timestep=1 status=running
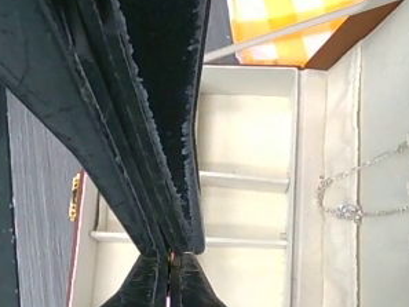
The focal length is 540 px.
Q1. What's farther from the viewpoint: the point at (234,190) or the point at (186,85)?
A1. The point at (234,190)

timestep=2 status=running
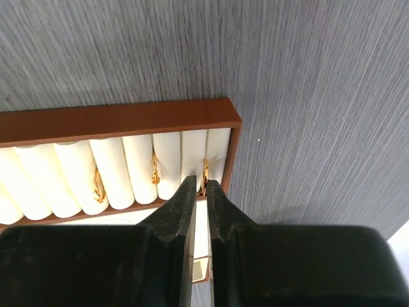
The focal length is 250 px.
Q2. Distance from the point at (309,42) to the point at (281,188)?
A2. 129 millimetres

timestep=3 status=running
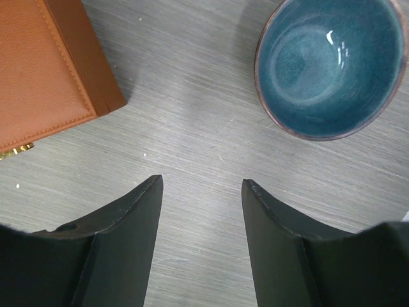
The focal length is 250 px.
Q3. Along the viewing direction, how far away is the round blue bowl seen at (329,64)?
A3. 279 millimetres

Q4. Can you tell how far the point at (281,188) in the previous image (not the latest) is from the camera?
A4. 223 millimetres

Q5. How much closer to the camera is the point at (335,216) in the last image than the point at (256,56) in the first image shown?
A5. 144 millimetres

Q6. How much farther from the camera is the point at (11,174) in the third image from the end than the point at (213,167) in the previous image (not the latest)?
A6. 343 millimetres

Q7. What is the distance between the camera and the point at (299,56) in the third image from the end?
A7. 497 millimetres

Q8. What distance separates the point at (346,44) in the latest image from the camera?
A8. 264 millimetres

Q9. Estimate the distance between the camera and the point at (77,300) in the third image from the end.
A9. 408 millimetres

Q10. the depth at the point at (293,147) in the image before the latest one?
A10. 188 millimetres

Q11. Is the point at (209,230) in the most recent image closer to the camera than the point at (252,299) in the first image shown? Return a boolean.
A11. True

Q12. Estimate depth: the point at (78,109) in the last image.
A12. 210 millimetres

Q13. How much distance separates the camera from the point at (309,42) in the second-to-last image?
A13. 131 millimetres

